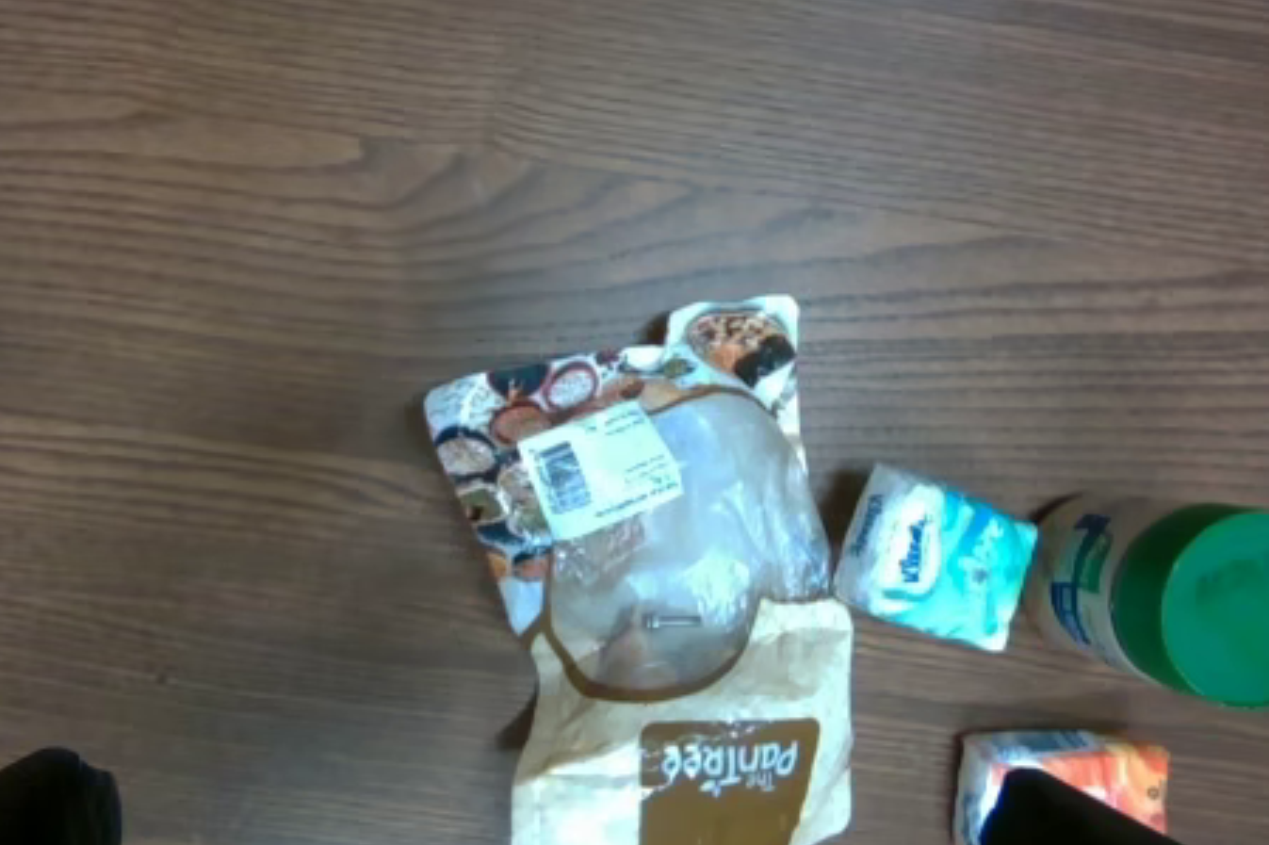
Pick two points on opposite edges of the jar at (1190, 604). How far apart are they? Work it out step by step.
Actual span ≈ 6.1 cm
Endpoints: (1172, 686), (1212, 504)
Span in pixels = √((1212 − 1172)² + (686 − 504)²) = 186 px
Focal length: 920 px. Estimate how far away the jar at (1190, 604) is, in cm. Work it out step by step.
Depth = focal length × actual span / span in pixels = 920 × 6.1 / 186 = 30.2 cm
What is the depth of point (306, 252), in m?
0.356
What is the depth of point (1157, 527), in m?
0.307
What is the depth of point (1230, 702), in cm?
29.6
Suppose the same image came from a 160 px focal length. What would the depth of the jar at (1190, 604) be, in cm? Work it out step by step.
Depth = focal length × actual span / span in pixels = 160 × 6.1 / 186 = 5.2 cm
